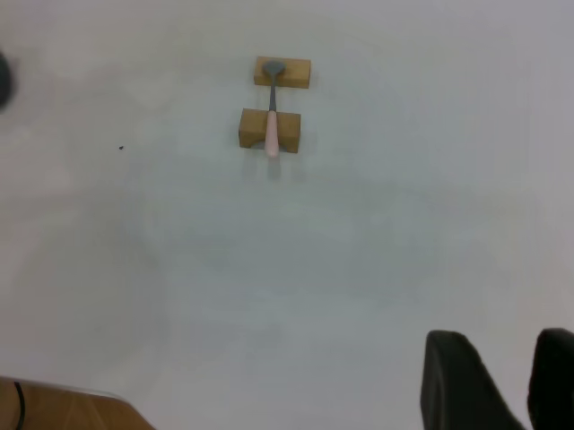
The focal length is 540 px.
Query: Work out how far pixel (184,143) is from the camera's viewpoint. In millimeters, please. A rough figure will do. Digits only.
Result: 482
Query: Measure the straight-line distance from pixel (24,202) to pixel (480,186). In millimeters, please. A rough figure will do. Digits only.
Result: 380
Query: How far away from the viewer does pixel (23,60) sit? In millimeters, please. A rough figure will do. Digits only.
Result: 519
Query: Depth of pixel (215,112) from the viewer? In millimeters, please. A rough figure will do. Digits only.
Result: 498
